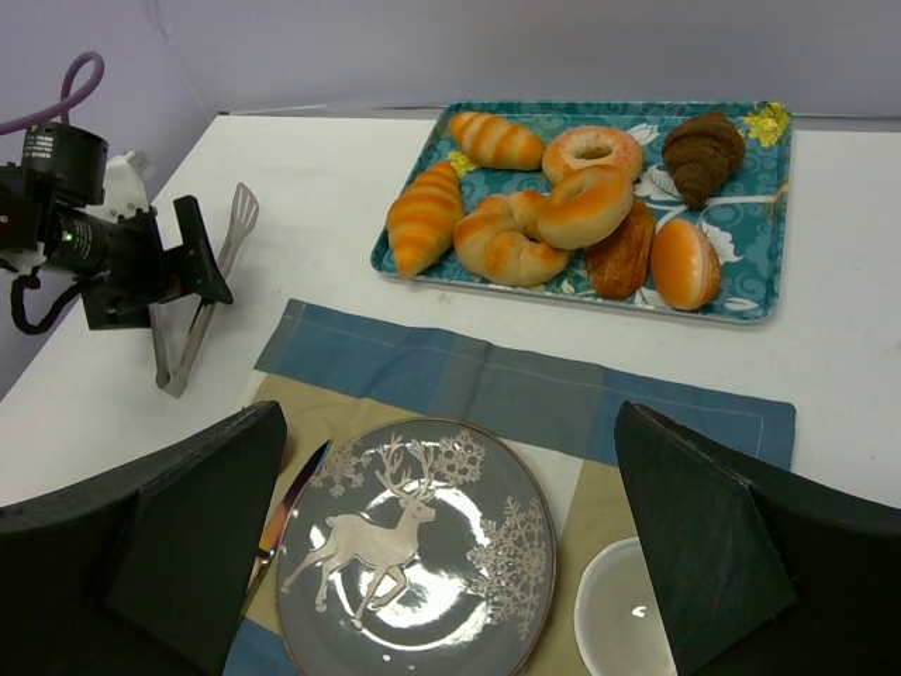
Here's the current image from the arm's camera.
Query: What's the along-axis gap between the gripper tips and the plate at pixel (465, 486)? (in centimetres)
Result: 11.0 centimetres
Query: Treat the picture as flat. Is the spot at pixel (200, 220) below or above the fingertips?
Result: above
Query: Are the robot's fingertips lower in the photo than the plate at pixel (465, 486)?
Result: no
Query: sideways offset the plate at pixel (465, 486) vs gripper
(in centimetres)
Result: right: 1.4 centimetres
